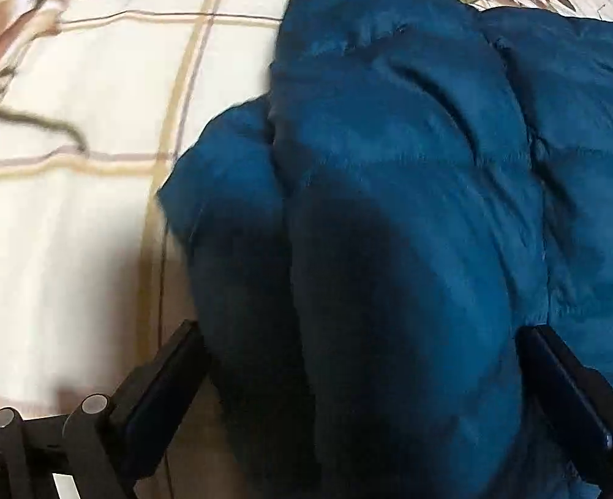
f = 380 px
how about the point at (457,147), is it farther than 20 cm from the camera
No.
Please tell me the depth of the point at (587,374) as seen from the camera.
6.8 cm.
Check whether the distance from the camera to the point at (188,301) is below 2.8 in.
No.
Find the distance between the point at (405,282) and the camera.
7.8 cm.
